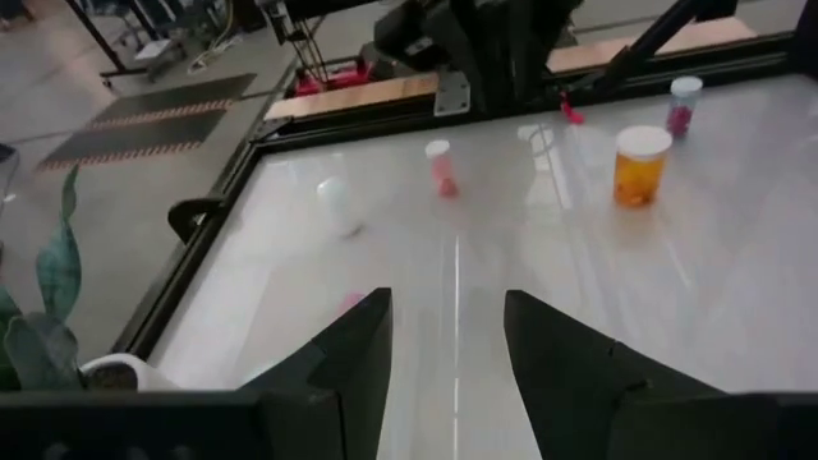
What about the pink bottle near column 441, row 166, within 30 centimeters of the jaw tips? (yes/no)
no
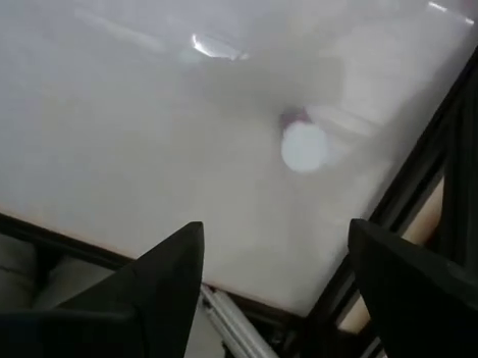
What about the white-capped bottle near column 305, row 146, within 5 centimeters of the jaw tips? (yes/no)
no
